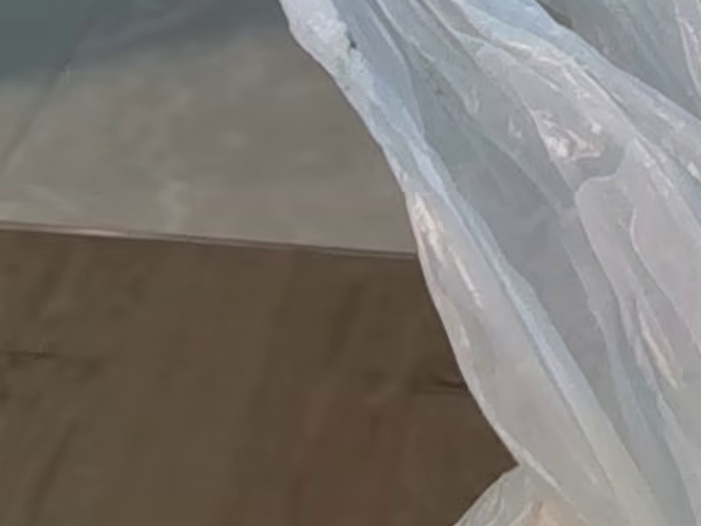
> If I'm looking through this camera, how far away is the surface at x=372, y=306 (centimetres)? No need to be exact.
Looks like 93 centimetres.
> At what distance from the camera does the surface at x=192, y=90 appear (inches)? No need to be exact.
Around 45 inches.
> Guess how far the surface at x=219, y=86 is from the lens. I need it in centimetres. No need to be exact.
Estimated at 113 centimetres.
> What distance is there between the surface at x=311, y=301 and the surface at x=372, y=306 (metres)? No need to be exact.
My estimate is 0.05 metres.
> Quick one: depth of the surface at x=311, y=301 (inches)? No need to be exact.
About 37 inches from the camera.
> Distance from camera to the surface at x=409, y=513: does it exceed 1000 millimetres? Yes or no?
No
